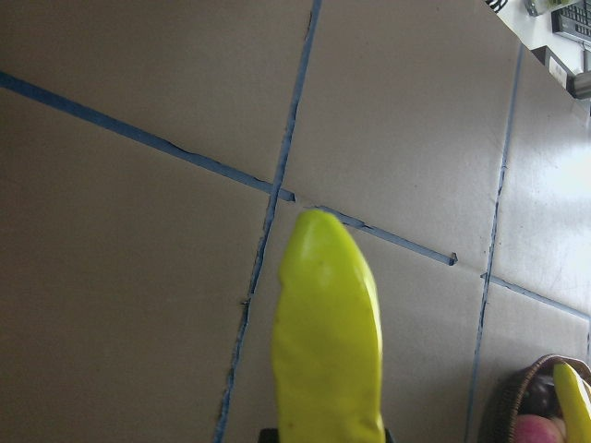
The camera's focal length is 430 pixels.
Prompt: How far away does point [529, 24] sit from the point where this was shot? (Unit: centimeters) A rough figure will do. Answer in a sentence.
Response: The distance from the camera to point [529, 24] is 95 centimeters.

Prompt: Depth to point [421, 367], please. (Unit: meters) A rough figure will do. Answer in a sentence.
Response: Along the camera's viewing axis, point [421, 367] is 0.55 meters out.

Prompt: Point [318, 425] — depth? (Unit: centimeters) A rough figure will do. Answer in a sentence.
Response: The distance from the camera to point [318, 425] is 14 centimeters.

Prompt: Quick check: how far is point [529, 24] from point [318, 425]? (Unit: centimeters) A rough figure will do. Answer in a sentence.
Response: distance from point [529, 24] to point [318, 425] is roughly 108 centimeters

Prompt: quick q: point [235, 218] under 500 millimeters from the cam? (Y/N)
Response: Y.

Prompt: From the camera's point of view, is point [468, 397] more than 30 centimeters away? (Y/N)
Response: Y.

